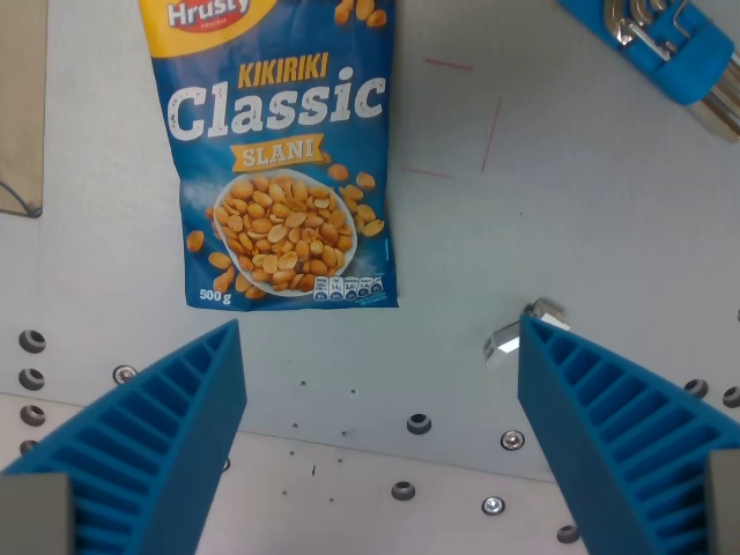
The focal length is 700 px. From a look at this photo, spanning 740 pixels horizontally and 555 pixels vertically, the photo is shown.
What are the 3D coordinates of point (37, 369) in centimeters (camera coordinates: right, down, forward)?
(-23.4, 5.4, 49.6)

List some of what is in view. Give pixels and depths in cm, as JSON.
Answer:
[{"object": "pale grey table", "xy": [555, 231], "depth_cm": 45.9}, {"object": "small metal clip", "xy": [503, 341], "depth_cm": 47.5}]

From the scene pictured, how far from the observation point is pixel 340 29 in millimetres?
372

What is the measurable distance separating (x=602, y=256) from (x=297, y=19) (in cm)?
24.6

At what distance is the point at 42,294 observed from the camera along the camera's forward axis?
47.2 centimetres

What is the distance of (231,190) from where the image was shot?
16.17 inches

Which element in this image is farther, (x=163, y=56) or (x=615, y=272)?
(x=615, y=272)

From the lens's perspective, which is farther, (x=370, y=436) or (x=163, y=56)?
(x=370, y=436)

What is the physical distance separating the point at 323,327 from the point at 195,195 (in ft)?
0.419

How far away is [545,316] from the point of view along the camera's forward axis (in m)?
0.462

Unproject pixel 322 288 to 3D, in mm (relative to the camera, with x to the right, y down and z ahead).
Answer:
(-31, -3, 440)

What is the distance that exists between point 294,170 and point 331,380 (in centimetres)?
17.0

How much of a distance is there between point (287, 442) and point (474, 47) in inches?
12.04

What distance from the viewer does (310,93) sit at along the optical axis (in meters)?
0.382

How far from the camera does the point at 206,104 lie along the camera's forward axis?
390 mm

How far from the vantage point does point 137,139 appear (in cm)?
42.9

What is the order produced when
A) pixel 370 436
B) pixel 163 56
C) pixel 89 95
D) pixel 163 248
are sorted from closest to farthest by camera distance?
1. pixel 163 56
2. pixel 89 95
3. pixel 163 248
4. pixel 370 436

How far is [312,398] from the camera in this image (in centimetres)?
51.1
